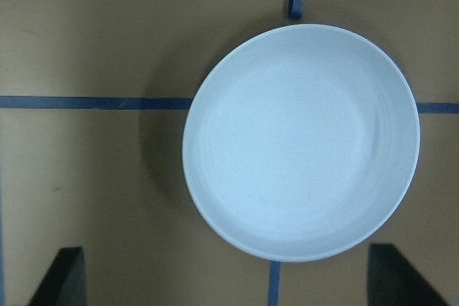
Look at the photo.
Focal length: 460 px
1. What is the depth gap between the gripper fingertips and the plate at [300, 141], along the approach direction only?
28.8 centimetres
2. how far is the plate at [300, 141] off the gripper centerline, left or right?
right: 9.8 centimetres
